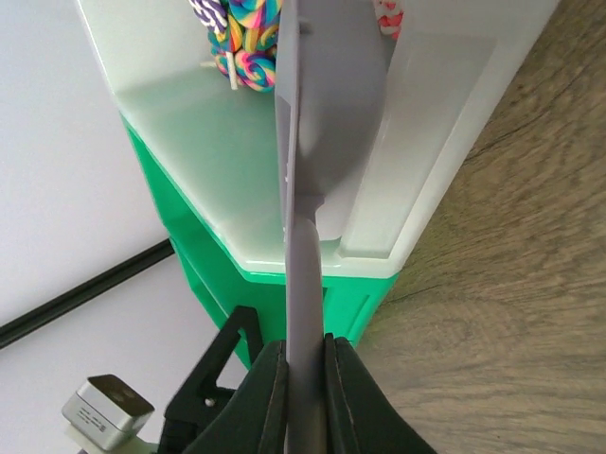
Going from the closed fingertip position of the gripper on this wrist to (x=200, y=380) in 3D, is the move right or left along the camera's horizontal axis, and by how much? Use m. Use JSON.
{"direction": "left", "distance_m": 0.064}

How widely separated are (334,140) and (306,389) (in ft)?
0.197

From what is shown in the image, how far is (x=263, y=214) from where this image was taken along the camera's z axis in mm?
160

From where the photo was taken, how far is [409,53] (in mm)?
86

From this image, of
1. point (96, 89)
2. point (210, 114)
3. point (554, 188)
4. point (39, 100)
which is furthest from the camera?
point (96, 89)

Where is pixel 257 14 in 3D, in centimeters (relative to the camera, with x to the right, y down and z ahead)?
(-1.9, -9.1, 15.6)

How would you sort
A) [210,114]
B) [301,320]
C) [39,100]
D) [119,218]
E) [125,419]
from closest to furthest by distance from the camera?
[301,320] → [210,114] → [125,419] → [39,100] → [119,218]

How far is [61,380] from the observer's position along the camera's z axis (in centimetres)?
66.3

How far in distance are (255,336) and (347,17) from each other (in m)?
0.204

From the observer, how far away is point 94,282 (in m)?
0.719

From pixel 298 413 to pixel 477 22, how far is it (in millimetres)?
92

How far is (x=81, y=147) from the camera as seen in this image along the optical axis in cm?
43.0

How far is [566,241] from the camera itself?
0.121 meters

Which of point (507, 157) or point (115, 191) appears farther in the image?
point (115, 191)

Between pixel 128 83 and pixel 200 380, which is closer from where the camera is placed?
pixel 128 83

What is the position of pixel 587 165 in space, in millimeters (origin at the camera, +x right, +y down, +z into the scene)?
(82, -18, 105)

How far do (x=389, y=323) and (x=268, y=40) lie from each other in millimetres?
187

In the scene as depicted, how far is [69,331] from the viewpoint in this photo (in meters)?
0.697

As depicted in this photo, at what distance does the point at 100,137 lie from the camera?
436 millimetres

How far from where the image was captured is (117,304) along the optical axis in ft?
2.410

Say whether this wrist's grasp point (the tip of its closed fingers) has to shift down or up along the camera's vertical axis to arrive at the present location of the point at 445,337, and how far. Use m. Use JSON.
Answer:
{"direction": "down", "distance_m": 0.027}

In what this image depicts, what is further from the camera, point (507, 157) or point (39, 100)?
point (39, 100)

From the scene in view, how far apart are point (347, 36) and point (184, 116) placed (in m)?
0.124

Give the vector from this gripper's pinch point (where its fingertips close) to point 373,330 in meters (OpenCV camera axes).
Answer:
(0.053, 0.043, 0.181)

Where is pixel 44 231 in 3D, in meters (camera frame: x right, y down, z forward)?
(-0.360, 0.006, 0.512)

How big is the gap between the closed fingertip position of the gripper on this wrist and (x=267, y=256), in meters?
0.060

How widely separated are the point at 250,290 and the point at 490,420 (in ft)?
0.560
